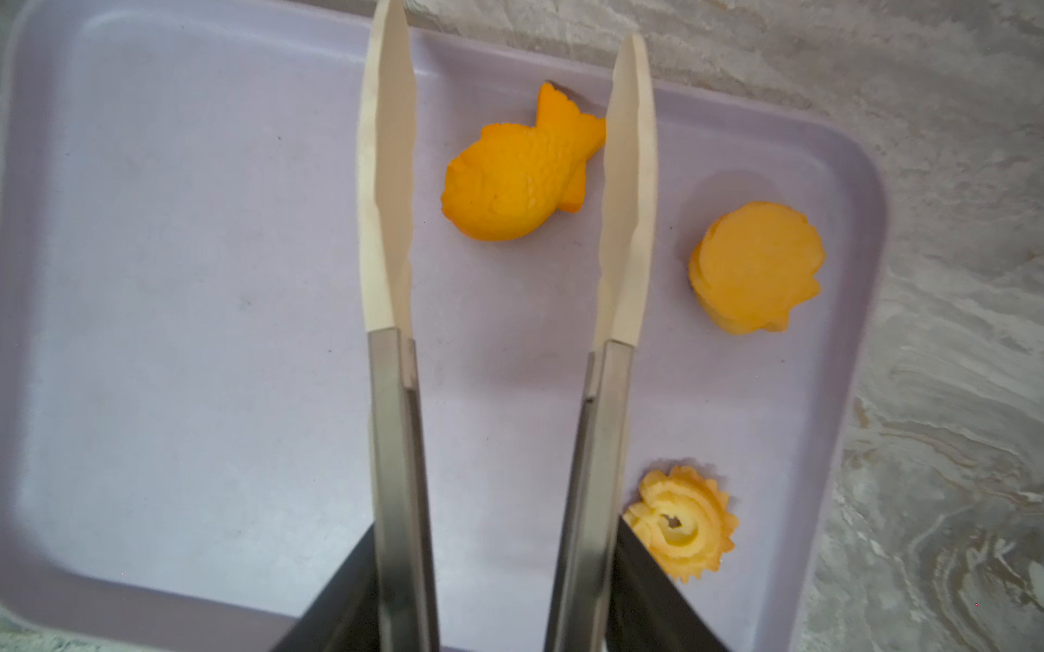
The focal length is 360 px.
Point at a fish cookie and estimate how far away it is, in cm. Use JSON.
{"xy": [517, 180], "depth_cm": 12.0}
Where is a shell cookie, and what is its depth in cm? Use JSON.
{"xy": [757, 265], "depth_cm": 12.3}
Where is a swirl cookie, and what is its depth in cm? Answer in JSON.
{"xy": [684, 527], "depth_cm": 14.0}
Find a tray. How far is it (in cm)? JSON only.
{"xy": [169, 282], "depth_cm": 13.8}
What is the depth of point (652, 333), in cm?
13.9
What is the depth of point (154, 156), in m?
0.13
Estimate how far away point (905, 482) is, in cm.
14.5
